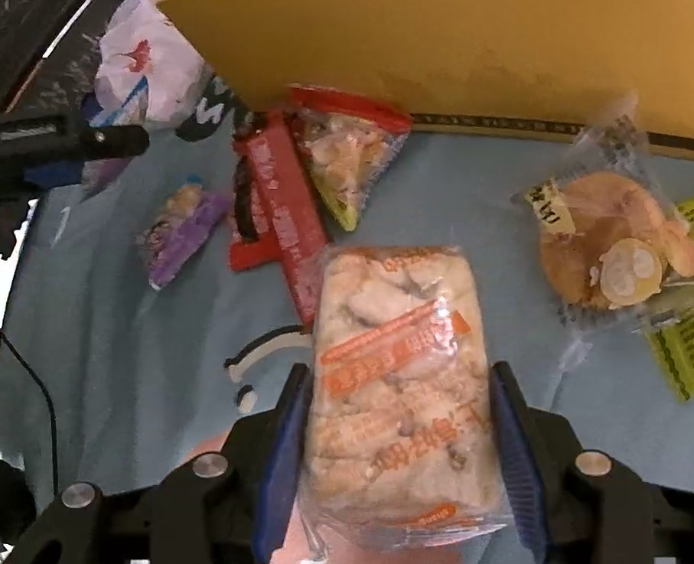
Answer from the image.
1. what is distance of the surface at (388,290) to the camera
(1) 7.5 centimeters
(2) 12.3 centimeters
(2) 12.3 centimeters
2. what is distance of the surface at (397,438) to the camera
(1) 10.1 centimeters
(2) 5.5 centimeters
(3) 18.5 centimeters
(1) 10.1 centimeters
3. what is distance of the surface at (689,420) to the camera
(1) 22.6 centimeters
(2) 14.1 centimeters
(3) 36.2 centimeters
(2) 14.1 centimeters
4. what is distance of the surface at (558,197) to the camera
(1) 3.9 centimeters
(2) 34.1 centimeters
(3) 8.0 centimeters
(4) 16.5 centimeters
(4) 16.5 centimeters
